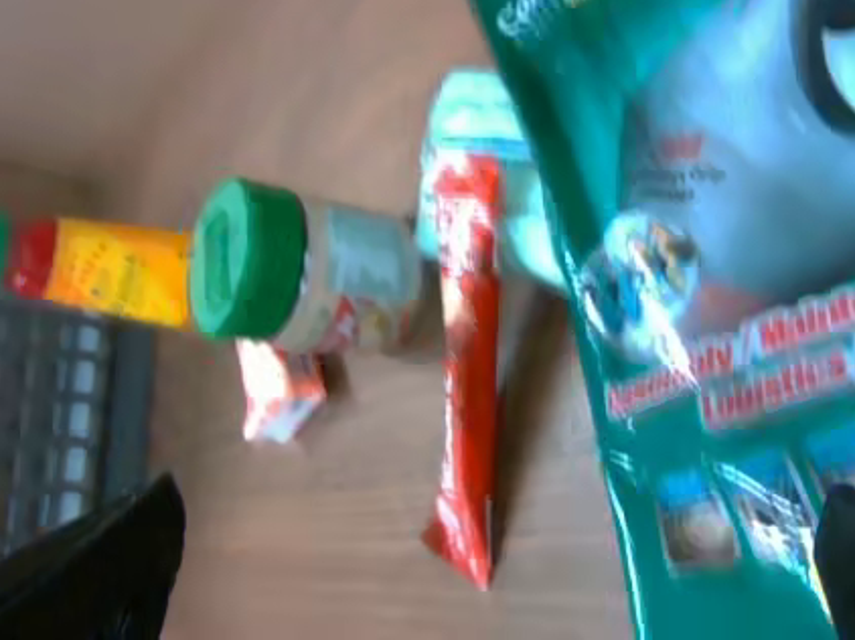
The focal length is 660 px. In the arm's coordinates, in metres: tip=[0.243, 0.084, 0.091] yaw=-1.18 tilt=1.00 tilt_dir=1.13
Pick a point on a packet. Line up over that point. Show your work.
Packet: pixel (458, 539)
Where the gripper would land: (701, 494)
Offset right in the picture ≈ -0.125 m
Offset up in the picture ≈ -0.026 m
Picture right, in the arm's axes = (cos(yaw), sin(yaw)) = (cos(-1.18), sin(-1.18)) = (0.381, -0.925)
Picture up, in the arm's axes = (-sin(yaw), cos(yaw)) = (0.925, 0.381)
Move = offset right · picture right + offset up · picture up = -0.125 · (0.381, -0.925) + (-0.026) · (0.925, 0.381) = (-0.072, 0.106) m
Target = tip + move = (0.243, 0.084) + (-0.072, 0.106) = (0.171, 0.190) m
Distance to move = √((-0.072)² + 0.106²) = 0.128 m
Lined up to begin with (within 0.02 m)? 0.128 ≥ 0.02, so no
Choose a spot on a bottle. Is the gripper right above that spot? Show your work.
Bottle: pixel (94, 266)
Where the gripper would land: (701, 494)
Offset right in the picture ≈ -0.324 m
Offset up in the picture ≈ 0.098 m
Picture right, in the arm's axes = (cos(yaw), sin(yaw)) = (cos(-1.18), sin(-1.18)) = (0.381, -0.925)
Picture up, in the arm's axes = (-sin(yaw), cos(yaw)) = (0.925, 0.381)
Move = offset right · picture right + offset up · picture up = -0.324 · (0.381, -0.925) + 0.098 · (0.925, 0.381) = (-0.033, 0.337) m
Target = tip + move = (0.243, 0.084) + (-0.033, 0.337) = (0.210, 0.421) m
Distance to move = √((-0.033)² + 0.337²) = 0.339 m
Lined up (within 0.02 m)? 0.339 ≥ 0.02, so no
